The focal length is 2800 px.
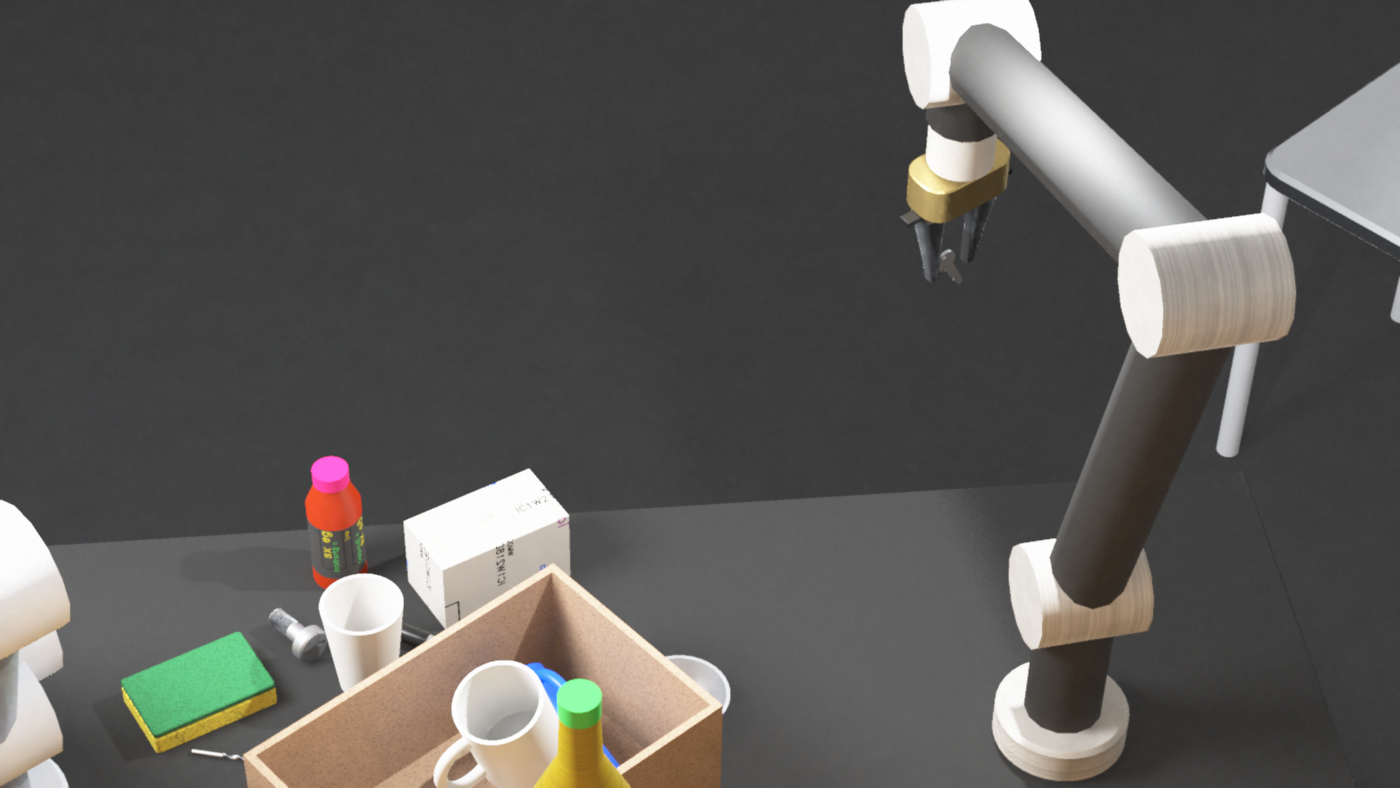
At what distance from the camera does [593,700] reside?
1886mm

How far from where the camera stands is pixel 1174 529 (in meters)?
2.441

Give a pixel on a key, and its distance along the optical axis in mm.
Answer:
(948, 265), 2392 mm

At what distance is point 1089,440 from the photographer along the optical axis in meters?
3.596

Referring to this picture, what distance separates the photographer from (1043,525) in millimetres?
2443

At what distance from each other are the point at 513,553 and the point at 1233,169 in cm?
197.9

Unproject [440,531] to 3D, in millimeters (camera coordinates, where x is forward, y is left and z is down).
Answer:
(2324, 215, 114)

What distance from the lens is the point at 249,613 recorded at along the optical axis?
7.716 feet

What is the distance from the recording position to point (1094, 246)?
12.754 feet

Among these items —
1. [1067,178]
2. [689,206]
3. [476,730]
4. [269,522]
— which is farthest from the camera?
[689,206]

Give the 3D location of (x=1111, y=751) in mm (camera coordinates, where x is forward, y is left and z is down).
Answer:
(2222, -326, 283)

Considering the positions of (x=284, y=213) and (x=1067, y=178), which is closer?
(x=1067, y=178)

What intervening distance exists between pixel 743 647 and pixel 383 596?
0.303m

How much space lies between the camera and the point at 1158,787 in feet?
7.305

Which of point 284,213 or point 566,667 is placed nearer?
point 566,667

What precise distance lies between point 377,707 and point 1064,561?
53.7 cm

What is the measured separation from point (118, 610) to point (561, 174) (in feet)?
5.694

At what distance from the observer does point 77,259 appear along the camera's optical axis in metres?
3.835
